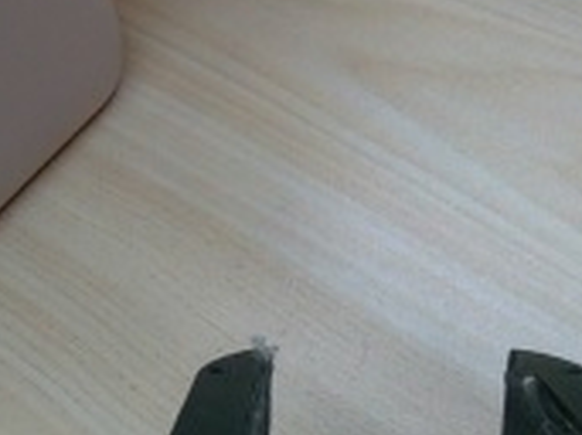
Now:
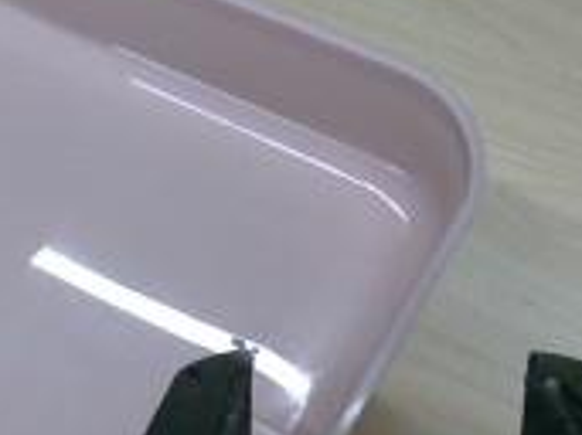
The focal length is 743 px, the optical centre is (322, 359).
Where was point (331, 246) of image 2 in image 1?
out of view
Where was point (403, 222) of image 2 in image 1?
out of view
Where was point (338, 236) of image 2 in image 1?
out of view
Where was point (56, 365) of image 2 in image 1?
out of view
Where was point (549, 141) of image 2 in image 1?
out of view
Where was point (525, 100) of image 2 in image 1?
out of view
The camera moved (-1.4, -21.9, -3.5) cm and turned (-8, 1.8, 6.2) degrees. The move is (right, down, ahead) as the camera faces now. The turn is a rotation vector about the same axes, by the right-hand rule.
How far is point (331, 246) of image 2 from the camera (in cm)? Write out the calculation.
In image 1: out of view, so can't triangulate
Depth ≈ 20.9 cm
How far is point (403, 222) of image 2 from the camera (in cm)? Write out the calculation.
In image 1: out of view, so can't triangulate
Depth ≈ 21.0 cm
